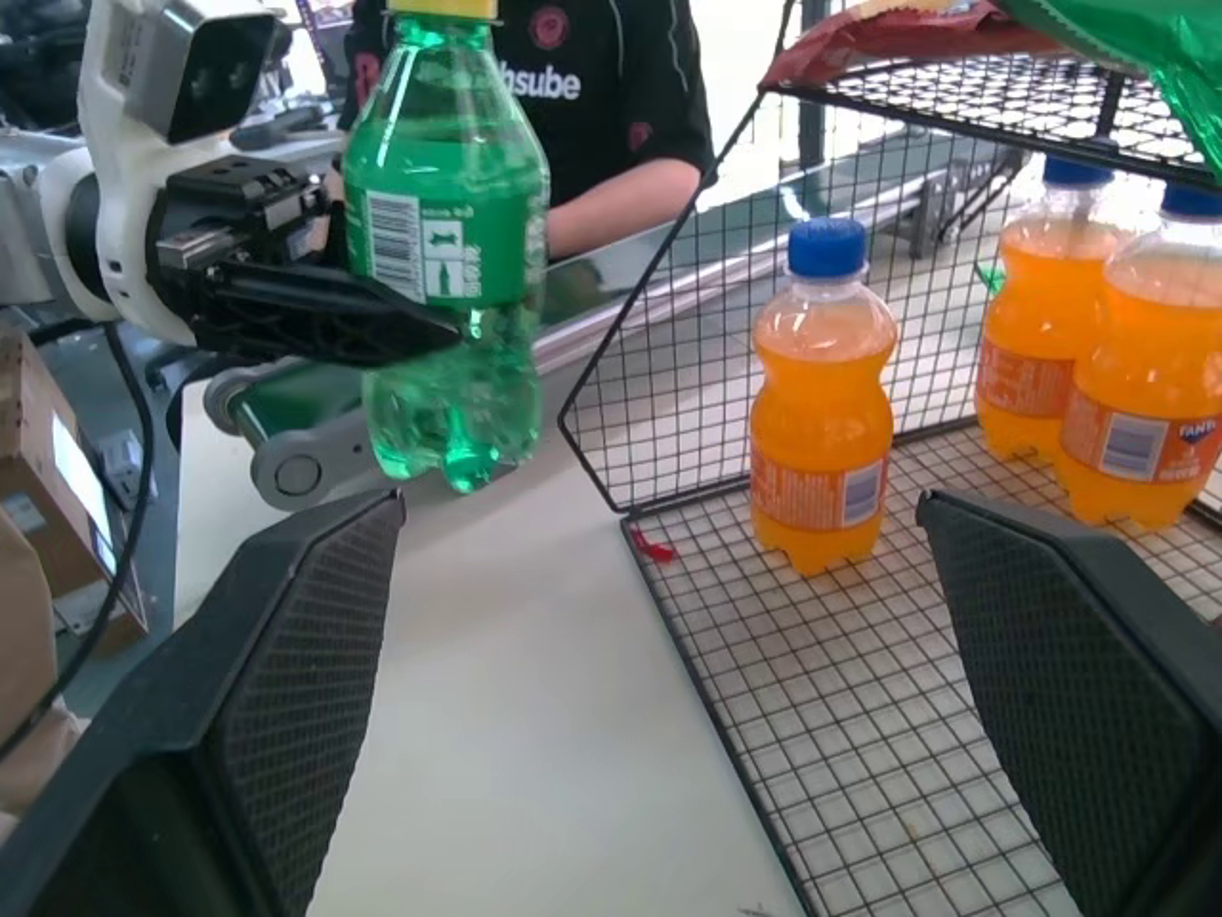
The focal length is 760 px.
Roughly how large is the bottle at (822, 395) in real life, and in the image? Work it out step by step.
True size ≈ 15.8 cm
Endpoints: (816, 572), (830, 219)
Apparent size = √((830 - 816)² + (572 - 219)²) = 353 px
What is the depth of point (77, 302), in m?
0.272
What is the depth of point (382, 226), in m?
0.231
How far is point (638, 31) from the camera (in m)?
0.835
